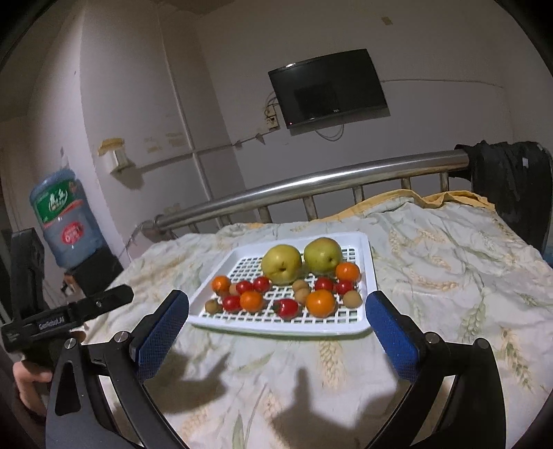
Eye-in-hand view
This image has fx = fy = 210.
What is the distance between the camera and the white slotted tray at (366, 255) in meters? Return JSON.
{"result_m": 0.339}
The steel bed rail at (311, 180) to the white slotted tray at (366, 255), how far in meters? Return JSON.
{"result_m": 0.286}
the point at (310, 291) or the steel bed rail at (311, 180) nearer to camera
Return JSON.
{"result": "point at (310, 291)"}
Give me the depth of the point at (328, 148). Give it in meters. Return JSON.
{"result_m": 1.454}
